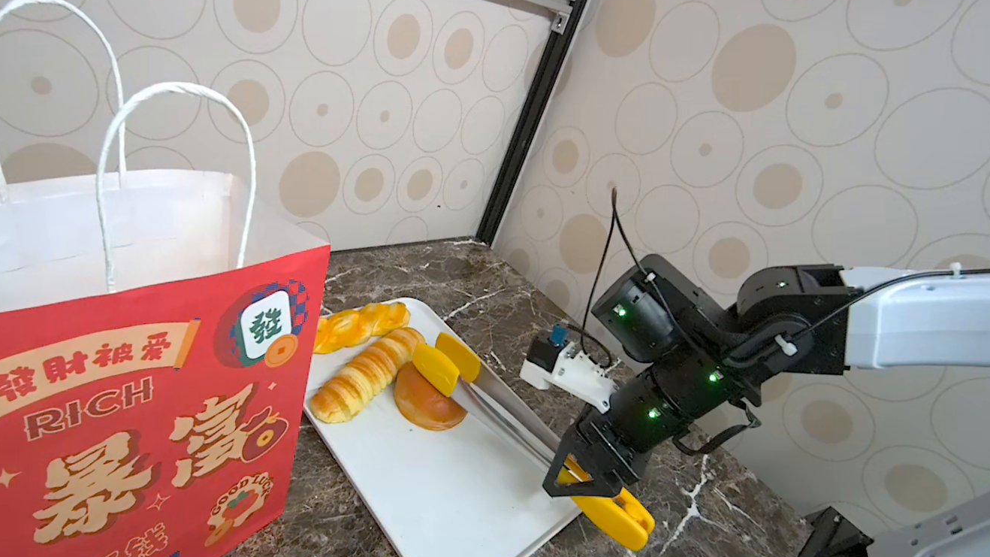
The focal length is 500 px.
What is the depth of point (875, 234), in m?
0.631
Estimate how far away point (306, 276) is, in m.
0.306
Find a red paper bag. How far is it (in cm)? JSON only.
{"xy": [95, 315], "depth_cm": 22.1}
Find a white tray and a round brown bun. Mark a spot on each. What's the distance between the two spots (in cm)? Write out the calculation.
White tray: pixel (456, 499), depth ≈ 53.6 cm
Round brown bun: pixel (426, 409), depth ≈ 60.8 cm
Gap across the image ≈ 8.3 cm
Depth gap = 60.8 - 53.6 = 7.2 cm
Distance = √(gap across the image² + depth gap²) = √(8.3² + 7.2²) = 11.0 cm
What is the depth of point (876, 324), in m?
0.343
